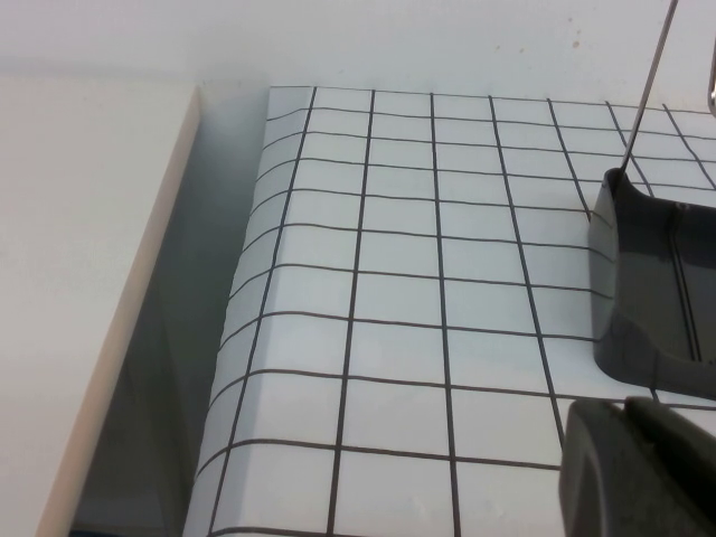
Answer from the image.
**Is it the spot at pixel [433, 293] or the spot at pixel [391, 172] that's closer to the camera?**
The spot at pixel [433, 293]

**What's the spatial distance between the spot at pixel [584, 309] and the spot at pixel [414, 25]? Round it. Don't use digits.**
Thirty-three centimetres

**Okay, the spot at pixel [414, 25] versus the spot at pixel [83, 198]: which one's closer to the camera?**
The spot at pixel [83, 198]

